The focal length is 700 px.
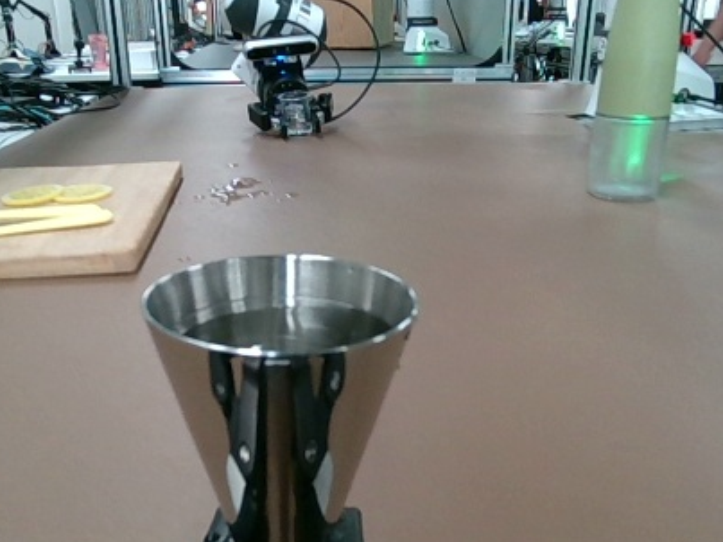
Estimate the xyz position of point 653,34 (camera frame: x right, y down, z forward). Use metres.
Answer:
(0.276, -0.223, 0.672)

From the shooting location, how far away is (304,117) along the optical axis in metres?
1.091

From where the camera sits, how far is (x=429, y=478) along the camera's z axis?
11.52 inches

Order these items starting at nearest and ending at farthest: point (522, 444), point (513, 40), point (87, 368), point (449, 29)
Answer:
point (522, 444)
point (87, 368)
point (513, 40)
point (449, 29)

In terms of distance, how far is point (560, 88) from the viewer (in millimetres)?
1677

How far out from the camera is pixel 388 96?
1.565 meters

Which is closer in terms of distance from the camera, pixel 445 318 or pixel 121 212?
pixel 445 318

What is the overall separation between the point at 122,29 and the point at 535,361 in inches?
64.24

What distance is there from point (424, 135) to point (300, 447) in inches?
39.44

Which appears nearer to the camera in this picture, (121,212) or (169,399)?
(169,399)

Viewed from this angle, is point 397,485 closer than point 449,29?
Yes

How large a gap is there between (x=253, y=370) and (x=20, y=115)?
132.9 cm

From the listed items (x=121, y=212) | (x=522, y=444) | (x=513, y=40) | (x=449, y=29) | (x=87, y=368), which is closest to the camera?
(x=522, y=444)

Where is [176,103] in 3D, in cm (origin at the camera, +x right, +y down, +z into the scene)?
(-39.9, -36.1, 148.7)

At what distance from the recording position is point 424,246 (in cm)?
58.0

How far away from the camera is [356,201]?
710mm

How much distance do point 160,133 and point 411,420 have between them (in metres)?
0.895

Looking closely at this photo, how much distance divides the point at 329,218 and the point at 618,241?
25.7 cm

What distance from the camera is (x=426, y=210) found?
68.2 centimetres

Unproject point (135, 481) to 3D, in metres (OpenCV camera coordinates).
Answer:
(-0.095, 0.089, 0.286)

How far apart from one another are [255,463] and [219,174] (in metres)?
0.742

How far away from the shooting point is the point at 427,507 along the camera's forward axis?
0.275 metres

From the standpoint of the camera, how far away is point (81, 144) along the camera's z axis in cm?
102.0
